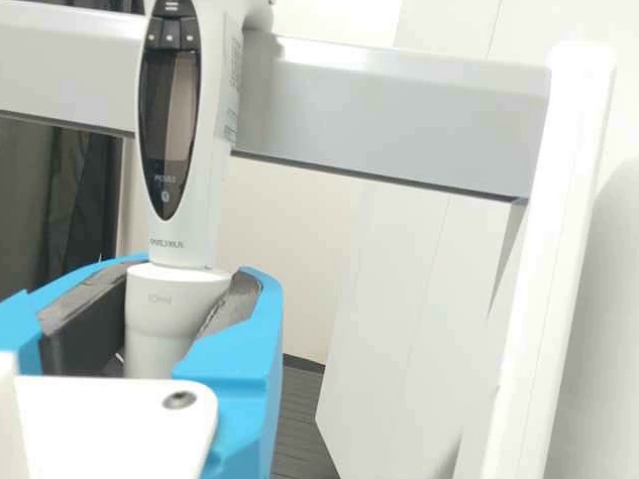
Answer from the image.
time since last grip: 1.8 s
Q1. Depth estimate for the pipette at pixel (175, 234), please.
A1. 11.4cm

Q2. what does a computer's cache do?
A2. it keeps frequently used data close by so it can be reached faster.

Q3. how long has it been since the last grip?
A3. 1.8 s

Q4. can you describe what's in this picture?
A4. a white handheld pipette with a dark panel sits between blue gripper fingers, with a pale frame and light walls behind it.

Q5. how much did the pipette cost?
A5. can't tell from the photo

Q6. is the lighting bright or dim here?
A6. bright

